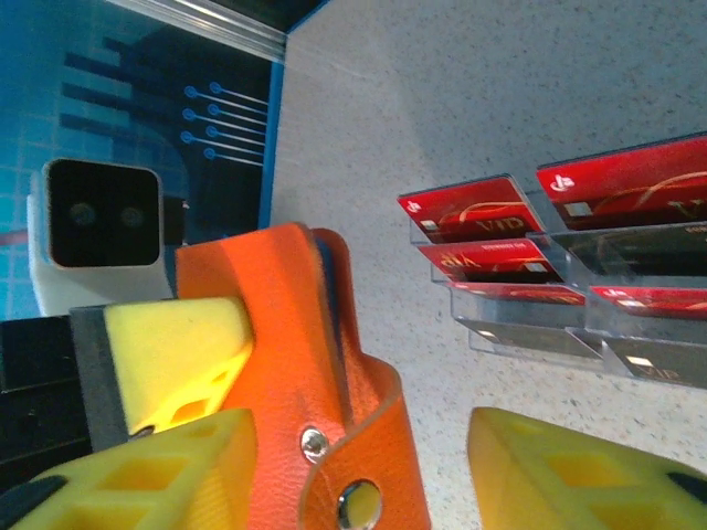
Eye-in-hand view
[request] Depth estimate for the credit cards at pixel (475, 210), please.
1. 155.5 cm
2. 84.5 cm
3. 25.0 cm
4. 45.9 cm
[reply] 3. 25.0 cm
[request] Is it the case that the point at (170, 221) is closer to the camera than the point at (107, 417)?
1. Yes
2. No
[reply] 2. No
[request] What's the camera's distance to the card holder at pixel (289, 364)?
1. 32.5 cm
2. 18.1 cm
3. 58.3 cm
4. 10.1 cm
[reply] 4. 10.1 cm
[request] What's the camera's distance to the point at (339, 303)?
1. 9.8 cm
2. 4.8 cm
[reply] 1. 9.8 cm
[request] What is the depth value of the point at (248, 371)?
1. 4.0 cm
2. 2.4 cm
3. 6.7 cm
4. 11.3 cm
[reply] 4. 11.3 cm
